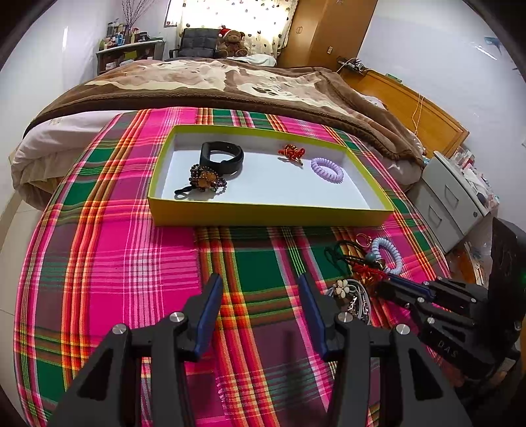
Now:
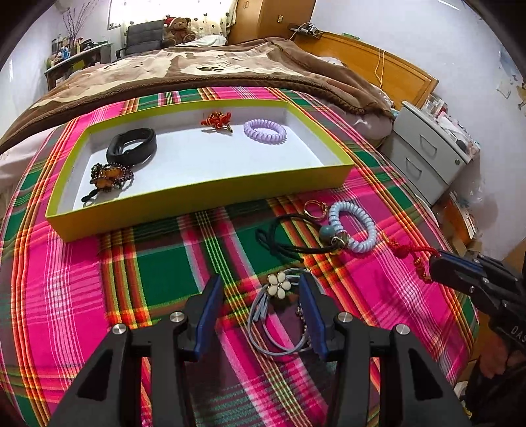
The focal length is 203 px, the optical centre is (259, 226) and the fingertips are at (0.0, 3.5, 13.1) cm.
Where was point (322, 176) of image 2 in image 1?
[369, 216]
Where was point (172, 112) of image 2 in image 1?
[253, 135]
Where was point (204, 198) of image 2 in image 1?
[287, 217]
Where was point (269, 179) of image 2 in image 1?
[333, 212]
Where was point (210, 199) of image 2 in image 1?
[291, 219]
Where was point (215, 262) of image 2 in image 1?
[296, 266]
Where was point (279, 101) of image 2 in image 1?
[338, 145]
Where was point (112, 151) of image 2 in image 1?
[206, 156]
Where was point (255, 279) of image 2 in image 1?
[323, 283]
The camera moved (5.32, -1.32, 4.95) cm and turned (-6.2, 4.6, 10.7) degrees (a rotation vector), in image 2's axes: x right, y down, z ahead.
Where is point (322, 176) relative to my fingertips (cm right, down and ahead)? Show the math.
Same point in image 1: (369, 216)
Lens distortion: too large to triangulate
Depth by eye ≈ 17.5 cm
Right of the camera ≈ 5.7 cm
Down from the camera ≈ -4.5 cm
From the fingertips = (right, down, depth) − fingertips = (5.7, -4.5, 17.5) − (0.0, 3.5, 13.1) = (5.7, -8.0, 4.4) cm
Between the fingers? no
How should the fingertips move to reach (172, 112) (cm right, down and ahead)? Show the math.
Same point in image 1: (253, 135)
Lens distortion: too large to triangulate
Depth by eye ≈ 20.2 cm
Right of the camera ≈ -10.7 cm
Down from the camera ≈ -13.9 cm
From the fingertips = (right, down, depth) − fingertips = (-10.7, -13.9, 20.2) − (0.0, 3.5, 13.1) = (-10.7, -17.4, 7.1) cm
Between the fingers? no
